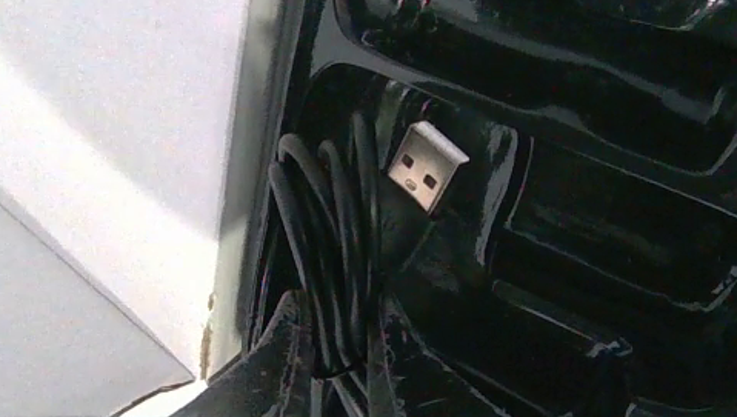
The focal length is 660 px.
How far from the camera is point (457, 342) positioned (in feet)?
0.601

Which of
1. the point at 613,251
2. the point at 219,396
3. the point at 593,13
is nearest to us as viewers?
the point at 219,396

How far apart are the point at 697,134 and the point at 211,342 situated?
0.139m

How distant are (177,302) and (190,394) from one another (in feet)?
0.094

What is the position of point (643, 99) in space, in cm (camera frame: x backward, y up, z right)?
(-12.4, 2.0, 5.1)

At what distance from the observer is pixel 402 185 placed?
17.2 cm

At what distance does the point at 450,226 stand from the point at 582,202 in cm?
3.4

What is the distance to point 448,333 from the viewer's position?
0.602ft

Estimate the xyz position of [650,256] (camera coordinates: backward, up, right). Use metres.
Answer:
(-0.161, -0.012, 0.068)

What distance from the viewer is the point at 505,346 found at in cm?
17.9

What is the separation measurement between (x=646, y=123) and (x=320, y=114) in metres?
0.070

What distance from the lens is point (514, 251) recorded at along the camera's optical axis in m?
0.176

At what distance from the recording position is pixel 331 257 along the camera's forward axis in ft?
0.453

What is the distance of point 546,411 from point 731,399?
0.057 metres

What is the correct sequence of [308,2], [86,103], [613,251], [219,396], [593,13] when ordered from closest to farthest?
1. [219,396]
2. [593,13]
3. [308,2]
4. [613,251]
5. [86,103]

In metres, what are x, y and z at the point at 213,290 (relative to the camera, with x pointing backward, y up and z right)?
(-0.182, -0.023, -0.043)

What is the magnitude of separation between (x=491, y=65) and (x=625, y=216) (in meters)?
0.055

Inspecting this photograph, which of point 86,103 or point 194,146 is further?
point 86,103

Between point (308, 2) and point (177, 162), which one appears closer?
point (308, 2)

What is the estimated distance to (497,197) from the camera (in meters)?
0.175

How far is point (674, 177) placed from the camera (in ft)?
0.404

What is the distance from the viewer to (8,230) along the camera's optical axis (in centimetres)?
23.7

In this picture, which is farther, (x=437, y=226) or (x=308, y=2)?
(x=437, y=226)
